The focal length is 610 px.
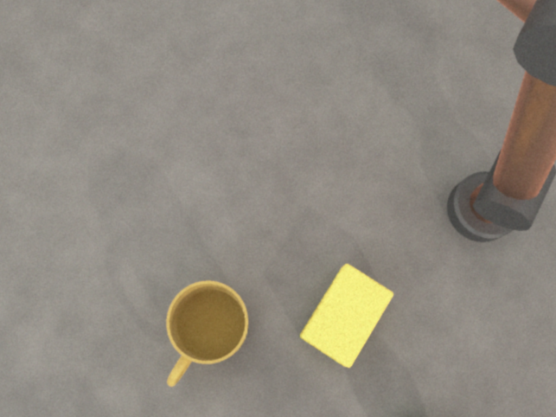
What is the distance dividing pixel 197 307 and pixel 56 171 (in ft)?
0.820

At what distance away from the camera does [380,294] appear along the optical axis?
2.318 feet

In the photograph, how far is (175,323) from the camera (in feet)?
2.321

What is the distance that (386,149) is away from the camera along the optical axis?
0.787 m

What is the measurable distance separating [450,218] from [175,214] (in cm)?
34.3

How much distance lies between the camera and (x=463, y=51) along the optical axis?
823mm

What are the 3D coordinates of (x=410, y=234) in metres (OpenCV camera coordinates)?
(0.165, 0.033, 0.763)

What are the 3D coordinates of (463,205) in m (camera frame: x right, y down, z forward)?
(0.223, -0.004, 0.738)

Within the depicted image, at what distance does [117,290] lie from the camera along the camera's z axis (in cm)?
73.0

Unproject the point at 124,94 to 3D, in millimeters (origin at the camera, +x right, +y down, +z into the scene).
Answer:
(-202, -149, 787)

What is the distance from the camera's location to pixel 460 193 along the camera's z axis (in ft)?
2.433

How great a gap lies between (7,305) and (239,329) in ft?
0.925

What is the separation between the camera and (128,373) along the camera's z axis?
0.709 m

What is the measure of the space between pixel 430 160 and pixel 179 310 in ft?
1.209

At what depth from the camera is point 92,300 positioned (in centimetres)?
72.6

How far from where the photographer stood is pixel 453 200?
0.745 m

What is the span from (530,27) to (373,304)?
15.43 inches
